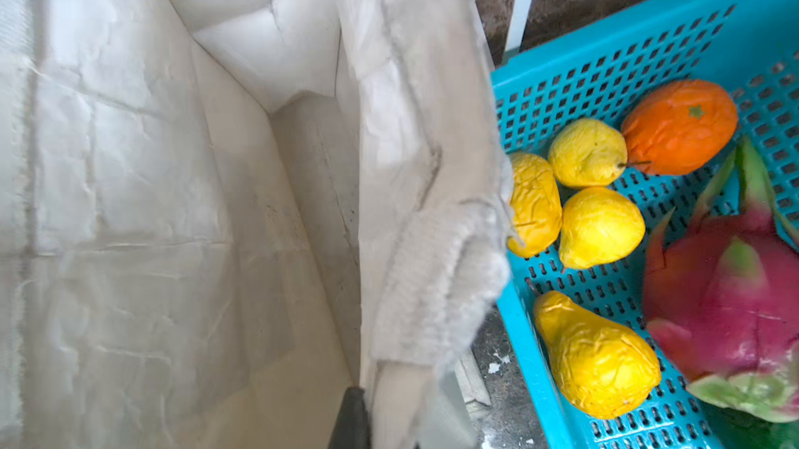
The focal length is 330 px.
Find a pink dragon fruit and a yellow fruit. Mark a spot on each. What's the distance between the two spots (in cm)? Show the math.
Pink dragon fruit: pixel (741, 296), depth ≈ 19.0 cm
Yellow fruit: pixel (606, 370), depth ≈ 21.6 cm
Difference in the image plane ≈ 7.8 cm
Depth difference = 21.6 - 19.0 = 2.6 cm
Distance = sqrt(difference in the image plane^2 + depth difference^2) = sqrt(7.8^2 + 2.6^2) = 8.2 cm
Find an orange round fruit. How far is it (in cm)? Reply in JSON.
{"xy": [678, 128], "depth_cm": 24.7}
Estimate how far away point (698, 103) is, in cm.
24.6
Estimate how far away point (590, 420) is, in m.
0.265
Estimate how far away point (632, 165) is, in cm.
28.6
